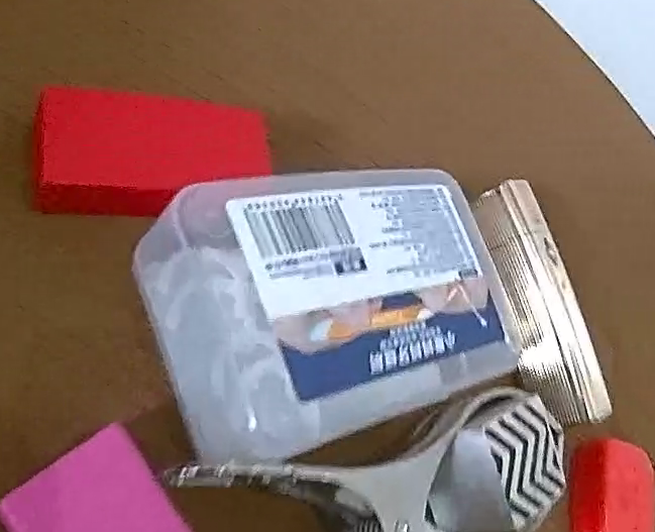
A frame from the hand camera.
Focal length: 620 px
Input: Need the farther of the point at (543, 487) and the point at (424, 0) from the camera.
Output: point at (424, 0)
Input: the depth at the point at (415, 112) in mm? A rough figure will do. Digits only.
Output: 224
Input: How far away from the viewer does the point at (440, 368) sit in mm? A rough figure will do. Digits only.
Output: 135
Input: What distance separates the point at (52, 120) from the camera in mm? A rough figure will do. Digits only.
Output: 128
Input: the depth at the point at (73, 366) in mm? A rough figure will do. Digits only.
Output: 122
